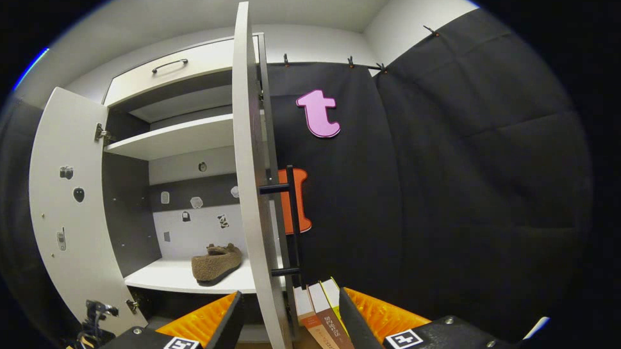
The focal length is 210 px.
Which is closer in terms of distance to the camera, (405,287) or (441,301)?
(441,301)

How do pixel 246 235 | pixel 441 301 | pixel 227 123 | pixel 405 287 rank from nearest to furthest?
1. pixel 246 235
2. pixel 227 123
3. pixel 441 301
4. pixel 405 287

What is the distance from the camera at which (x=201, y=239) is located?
26.52 inches

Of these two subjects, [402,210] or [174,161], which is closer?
[174,161]

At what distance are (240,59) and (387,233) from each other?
1031 millimetres

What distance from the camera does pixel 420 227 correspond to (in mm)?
922

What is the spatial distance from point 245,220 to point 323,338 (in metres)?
0.493

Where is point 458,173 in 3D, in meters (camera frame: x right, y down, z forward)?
(0.677, -0.030, 0.754)

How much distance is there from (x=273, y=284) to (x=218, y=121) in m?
0.458

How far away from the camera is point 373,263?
92.5 cm

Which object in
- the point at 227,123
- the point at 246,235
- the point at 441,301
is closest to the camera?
the point at 246,235

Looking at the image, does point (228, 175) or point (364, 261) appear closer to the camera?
point (228, 175)

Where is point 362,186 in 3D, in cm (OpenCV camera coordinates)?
(25.8, 6.0, 98.7)

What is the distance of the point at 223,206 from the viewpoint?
710 mm

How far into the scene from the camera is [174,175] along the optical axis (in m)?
0.688

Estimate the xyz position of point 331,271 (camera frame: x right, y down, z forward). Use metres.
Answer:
(0.113, 0.530, 0.892)

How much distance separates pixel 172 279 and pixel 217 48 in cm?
78.9

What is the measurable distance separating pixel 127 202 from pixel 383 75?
159.2 centimetres

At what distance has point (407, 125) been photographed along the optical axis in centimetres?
103.5

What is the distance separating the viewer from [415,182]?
0.984 m

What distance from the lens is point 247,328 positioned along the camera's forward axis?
16.68 inches

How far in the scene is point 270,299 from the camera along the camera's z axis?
0.521 ft

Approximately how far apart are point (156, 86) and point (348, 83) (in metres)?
1.019
